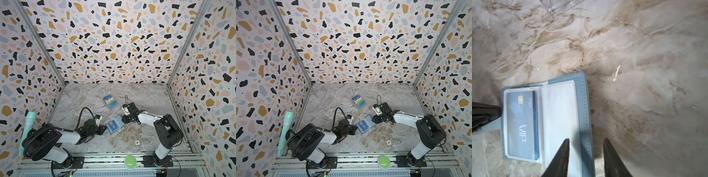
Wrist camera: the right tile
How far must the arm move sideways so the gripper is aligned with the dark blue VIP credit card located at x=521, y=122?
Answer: Around 8.8 centimetres to the left.
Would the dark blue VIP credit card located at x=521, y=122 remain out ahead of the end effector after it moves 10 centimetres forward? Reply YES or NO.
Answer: NO
